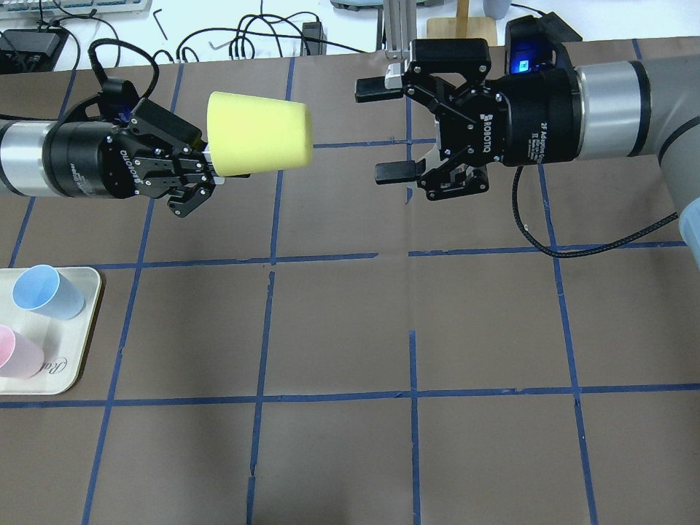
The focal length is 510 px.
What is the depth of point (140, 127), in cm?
45.8
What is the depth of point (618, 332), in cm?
80.6
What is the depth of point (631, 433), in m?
0.745
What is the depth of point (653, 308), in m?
0.825
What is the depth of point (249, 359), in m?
0.824
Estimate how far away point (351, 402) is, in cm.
78.1
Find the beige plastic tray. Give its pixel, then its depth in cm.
(25, 330), 86.5 cm
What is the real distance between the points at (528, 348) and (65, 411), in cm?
73.6
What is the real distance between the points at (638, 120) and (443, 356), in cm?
50.4
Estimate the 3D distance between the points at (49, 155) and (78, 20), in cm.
108.4
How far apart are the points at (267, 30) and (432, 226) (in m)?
0.687
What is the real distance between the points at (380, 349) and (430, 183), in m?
0.411
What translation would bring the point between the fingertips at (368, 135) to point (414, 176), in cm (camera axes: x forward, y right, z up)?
2.5, 4.1, -3.1
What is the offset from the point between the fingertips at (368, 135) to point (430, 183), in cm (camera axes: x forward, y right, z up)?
2.8, 5.6, -3.7
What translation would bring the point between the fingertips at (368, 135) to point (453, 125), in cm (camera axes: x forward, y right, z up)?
-3.2, 7.1, 0.1
